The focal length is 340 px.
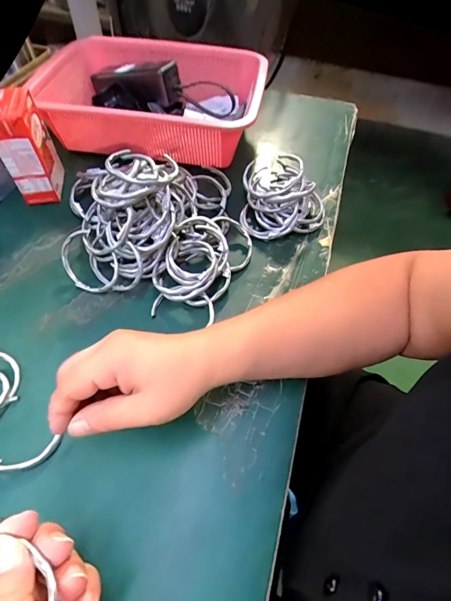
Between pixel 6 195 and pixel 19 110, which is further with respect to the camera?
pixel 6 195

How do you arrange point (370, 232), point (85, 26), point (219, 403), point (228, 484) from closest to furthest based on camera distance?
point (228, 484) → point (219, 403) → point (85, 26) → point (370, 232)

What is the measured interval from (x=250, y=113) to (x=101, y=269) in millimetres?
263

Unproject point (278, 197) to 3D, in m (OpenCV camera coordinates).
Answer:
(0.060, -0.116, 0.386)

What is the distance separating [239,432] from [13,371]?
0.666ft

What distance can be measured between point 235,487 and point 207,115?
47.1cm

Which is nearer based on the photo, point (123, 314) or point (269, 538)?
point (269, 538)

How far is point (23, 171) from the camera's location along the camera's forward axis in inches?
15.51

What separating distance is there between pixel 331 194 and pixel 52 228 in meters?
0.354

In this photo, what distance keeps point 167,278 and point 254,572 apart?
255mm

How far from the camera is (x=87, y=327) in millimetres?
330

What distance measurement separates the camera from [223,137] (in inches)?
16.29

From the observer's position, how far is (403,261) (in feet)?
1.000

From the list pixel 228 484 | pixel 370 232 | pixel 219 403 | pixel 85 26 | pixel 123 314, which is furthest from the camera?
pixel 370 232

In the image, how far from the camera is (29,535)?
0.592 ft

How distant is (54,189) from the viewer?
437 millimetres

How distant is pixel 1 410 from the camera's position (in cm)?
28.3

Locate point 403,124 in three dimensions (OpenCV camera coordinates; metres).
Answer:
(0.857, -0.846, 1.660)

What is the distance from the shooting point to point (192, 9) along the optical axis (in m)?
0.623

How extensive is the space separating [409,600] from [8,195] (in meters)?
0.540

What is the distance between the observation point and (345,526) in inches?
9.08

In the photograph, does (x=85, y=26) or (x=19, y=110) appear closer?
(x=19, y=110)

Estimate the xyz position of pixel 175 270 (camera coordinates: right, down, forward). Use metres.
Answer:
(-0.051, -0.031, 0.350)
